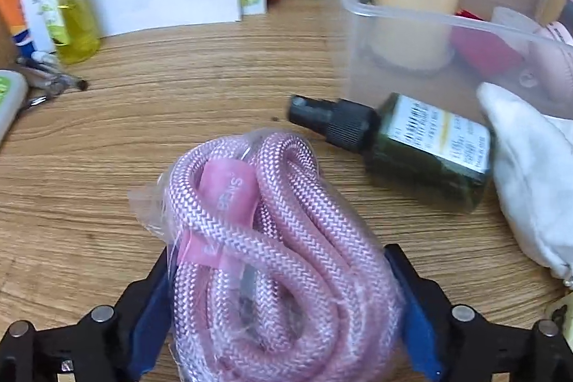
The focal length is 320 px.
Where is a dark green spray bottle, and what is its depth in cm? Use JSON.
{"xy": [414, 147], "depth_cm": 11.5}
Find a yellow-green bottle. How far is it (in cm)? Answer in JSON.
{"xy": [70, 20], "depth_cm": 19.5}
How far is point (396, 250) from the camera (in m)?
0.10
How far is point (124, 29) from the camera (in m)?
0.24
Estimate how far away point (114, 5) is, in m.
0.22
